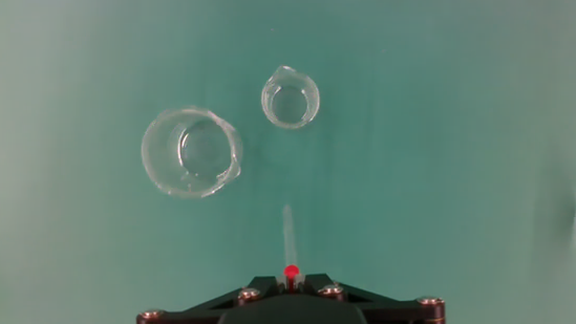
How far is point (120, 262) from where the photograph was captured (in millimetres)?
559

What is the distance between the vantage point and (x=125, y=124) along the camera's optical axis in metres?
0.553

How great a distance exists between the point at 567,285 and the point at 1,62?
2.325 feet

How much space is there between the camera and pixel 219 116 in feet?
1.816

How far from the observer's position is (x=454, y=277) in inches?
21.97

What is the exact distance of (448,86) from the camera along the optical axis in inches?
21.67

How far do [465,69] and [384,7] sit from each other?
0.118m

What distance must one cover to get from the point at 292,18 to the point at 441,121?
0.691ft

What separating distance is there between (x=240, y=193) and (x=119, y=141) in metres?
0.153

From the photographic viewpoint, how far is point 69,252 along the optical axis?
559 millimetres

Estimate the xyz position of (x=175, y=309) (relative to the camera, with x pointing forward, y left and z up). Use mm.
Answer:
(562, 132, -174)

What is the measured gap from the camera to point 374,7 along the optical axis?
547mm

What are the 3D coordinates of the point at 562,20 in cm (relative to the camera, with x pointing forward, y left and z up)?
(54.6, -31.9, 16.4)

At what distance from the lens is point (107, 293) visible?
56.1cm

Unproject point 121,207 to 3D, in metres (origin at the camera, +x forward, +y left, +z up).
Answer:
(0.557, 0.194, -0.053)

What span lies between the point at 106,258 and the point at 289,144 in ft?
0.825

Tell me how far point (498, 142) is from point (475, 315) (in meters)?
0.206

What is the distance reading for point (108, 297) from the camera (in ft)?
1.841
